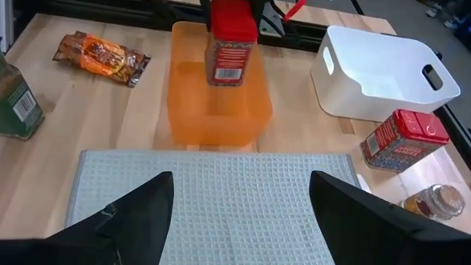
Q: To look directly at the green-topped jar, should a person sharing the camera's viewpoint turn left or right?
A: Left.
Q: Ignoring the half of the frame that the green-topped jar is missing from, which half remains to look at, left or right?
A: Left.
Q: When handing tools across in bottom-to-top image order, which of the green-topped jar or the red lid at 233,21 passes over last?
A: The red lid.
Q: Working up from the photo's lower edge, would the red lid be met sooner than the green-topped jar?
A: No.
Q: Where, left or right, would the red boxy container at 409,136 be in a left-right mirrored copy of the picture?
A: Left.
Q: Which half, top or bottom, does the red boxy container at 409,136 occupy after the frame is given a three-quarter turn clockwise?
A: Top.
